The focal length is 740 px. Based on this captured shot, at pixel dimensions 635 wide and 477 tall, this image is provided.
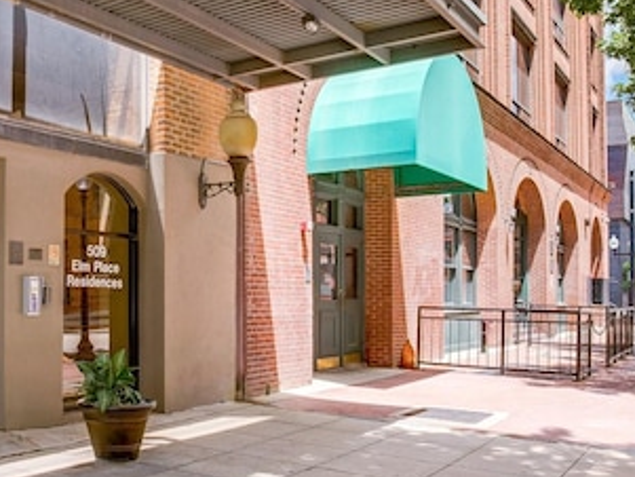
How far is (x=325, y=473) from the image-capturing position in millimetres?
6025

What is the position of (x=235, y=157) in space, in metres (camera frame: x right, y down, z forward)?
(-0.90, -0.87, 7.94)

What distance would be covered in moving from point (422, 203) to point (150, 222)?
7443 millimetres

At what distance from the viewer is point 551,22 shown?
23649 mm

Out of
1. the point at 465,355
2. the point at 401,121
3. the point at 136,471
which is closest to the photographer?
the point at 136,471

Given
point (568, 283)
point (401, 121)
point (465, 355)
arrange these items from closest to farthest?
point (401, 121)
point (465, 355)
point (568, 283)

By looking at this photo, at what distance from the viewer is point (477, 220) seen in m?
18.3

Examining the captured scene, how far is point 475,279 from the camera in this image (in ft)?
59.2

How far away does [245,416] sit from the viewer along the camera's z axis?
8.39 meters

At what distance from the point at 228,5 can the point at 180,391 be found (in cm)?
441

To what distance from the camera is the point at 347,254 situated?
13.4 m

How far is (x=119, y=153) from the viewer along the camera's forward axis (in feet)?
25.8

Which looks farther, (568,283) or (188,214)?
(568,283)

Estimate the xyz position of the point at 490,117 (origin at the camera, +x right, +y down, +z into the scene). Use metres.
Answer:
(3.65, -2.63, 17.11)

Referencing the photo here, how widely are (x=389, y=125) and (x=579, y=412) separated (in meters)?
4.26

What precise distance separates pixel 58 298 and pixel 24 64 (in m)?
2.34

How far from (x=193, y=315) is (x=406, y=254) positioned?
6.09m

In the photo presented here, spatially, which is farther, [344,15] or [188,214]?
[188,214]

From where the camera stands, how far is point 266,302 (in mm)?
9996

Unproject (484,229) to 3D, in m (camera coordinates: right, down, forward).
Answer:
(3.73, -0.21, 18.11)

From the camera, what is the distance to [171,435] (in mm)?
7153

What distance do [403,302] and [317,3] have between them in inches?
316

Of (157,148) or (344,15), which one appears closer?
(344,15)
